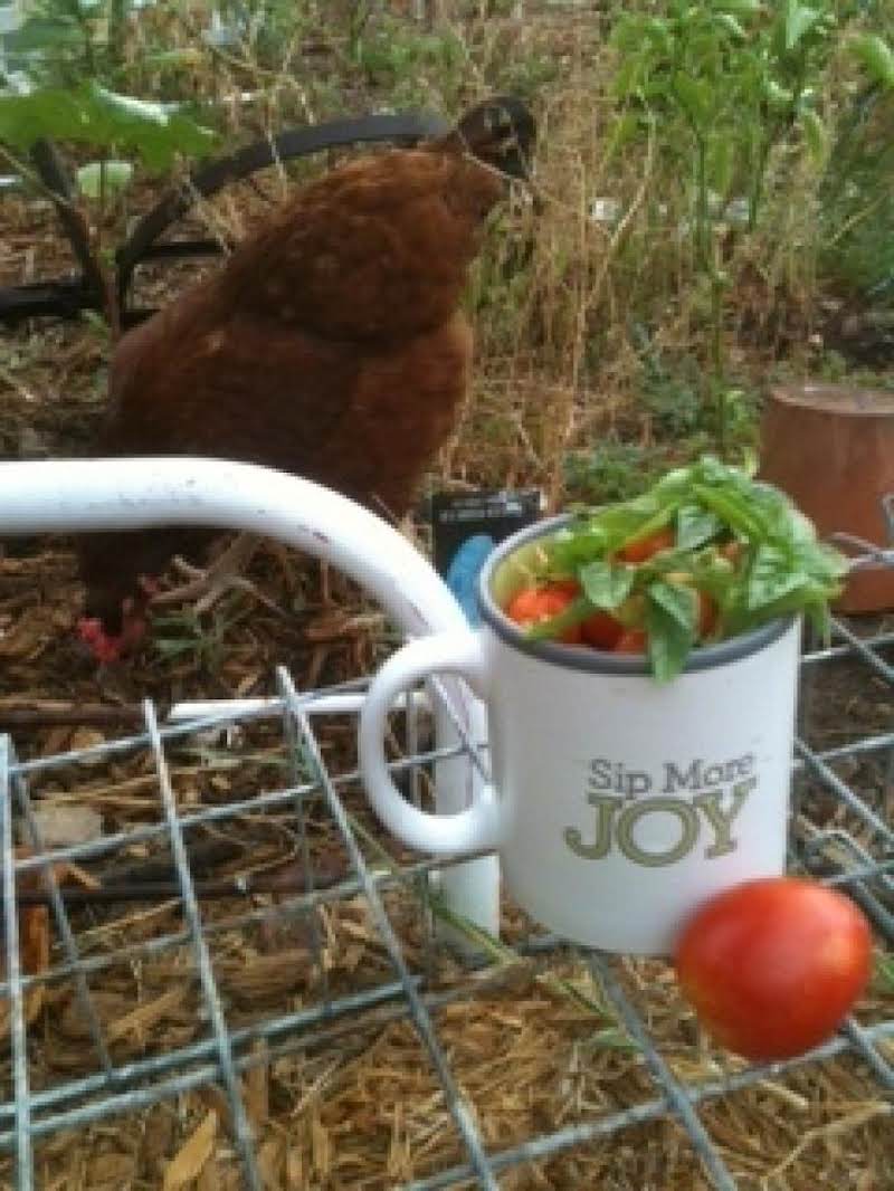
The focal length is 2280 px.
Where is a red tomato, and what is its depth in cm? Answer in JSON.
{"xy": [773, 964], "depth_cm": 56.7}
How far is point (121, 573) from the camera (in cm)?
135.5
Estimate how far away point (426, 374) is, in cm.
144.6
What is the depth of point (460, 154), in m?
1.44
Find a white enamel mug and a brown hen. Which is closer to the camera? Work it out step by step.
White enamel mug: at (606, 769), depth ≈ 56.9 cm
Brown hen: at (313, 344), depth ≈ 142.8 cm
Compare the depths: 56.9 < 142.8
Closer: white enamel mug
